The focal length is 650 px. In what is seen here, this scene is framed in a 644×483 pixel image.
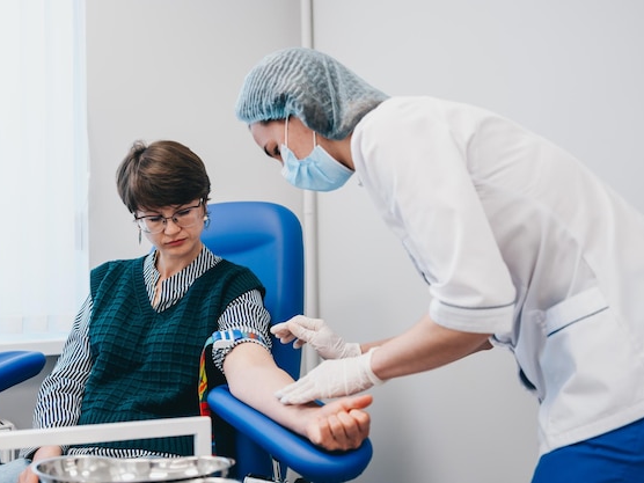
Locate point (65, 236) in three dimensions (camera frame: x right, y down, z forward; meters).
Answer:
(-0.93, -0.02, 2.35)

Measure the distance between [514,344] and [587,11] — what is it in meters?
0.71

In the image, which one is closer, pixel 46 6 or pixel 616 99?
pixel 616 99

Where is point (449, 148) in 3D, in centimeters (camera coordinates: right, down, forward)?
(18, -13, 91)

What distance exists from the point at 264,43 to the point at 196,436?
1998mm

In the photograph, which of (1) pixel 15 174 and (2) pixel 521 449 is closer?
(2) pixel 521 449

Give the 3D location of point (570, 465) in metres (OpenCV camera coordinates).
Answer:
(0.35, 0.32, 0.93)

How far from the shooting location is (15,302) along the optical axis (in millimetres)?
2278

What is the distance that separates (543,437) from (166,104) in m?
1.96

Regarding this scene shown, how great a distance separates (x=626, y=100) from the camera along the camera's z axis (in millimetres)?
1236

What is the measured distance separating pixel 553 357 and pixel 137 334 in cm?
102

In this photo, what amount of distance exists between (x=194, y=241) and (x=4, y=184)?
978 mm

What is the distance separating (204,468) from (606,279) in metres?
0.62

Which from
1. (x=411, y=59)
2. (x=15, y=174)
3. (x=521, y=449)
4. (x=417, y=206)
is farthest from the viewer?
(x=15, y=174)

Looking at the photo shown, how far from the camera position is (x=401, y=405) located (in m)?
2.07

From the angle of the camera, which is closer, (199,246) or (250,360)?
(250,360)

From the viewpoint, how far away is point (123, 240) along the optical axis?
95.8 inches

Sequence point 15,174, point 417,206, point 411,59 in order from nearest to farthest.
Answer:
point 417,206 < point 411,59 < point 15,174

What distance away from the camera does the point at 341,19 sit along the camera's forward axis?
238 cm

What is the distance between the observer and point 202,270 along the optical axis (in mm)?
1691

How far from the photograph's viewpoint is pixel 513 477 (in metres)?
1.56

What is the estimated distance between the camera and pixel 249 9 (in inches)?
104

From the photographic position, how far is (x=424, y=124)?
928 millimetres
